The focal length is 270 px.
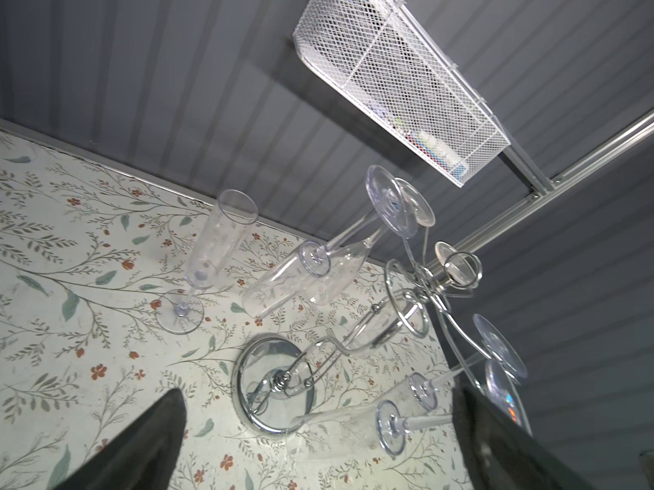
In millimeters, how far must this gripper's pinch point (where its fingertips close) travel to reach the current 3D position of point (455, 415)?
47

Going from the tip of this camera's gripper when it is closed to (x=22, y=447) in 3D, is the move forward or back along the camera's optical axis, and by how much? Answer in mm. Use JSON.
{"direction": "forward", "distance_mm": 173}

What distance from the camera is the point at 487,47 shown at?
490 mm

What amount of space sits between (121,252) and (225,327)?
199mm

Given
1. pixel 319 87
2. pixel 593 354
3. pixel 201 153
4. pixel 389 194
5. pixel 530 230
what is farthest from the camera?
pixel 530 230

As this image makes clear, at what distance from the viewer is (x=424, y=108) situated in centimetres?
43.2

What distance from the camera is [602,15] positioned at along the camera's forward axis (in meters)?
0.482

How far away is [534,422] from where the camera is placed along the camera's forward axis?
689 millimetres

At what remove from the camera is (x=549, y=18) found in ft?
1.545

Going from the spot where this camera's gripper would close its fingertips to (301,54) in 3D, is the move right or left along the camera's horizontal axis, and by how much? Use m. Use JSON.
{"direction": "left", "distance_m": 0.029}

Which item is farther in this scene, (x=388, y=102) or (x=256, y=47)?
(x=256, y=47)

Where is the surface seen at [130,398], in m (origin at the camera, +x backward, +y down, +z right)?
(-0.338, 0.181, -0.249)

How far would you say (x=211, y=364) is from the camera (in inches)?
16.45

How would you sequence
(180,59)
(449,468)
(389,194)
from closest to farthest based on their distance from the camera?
(389,194)
(180,59)
(449,468)

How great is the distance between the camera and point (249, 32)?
41.8cm

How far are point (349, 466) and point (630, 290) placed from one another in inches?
27.49

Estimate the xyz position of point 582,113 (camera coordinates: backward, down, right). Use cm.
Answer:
(-62.7, -27.5, 57.0)

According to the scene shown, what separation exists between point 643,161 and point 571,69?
1.046 ft

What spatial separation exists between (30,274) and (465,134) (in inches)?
26.44

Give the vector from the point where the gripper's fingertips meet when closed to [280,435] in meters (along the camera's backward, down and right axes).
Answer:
(-0.321, 0.219, -0.068)

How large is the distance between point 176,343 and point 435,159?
20.05 inches

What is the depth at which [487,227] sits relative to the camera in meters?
0.884

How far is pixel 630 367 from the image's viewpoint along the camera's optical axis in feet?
1.942

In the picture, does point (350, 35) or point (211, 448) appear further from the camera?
point (211, 448)

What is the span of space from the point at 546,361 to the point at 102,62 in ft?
3.554

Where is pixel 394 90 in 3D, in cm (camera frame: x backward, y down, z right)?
(-39.3, -20.6, 9.5)

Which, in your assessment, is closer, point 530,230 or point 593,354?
point 593,354
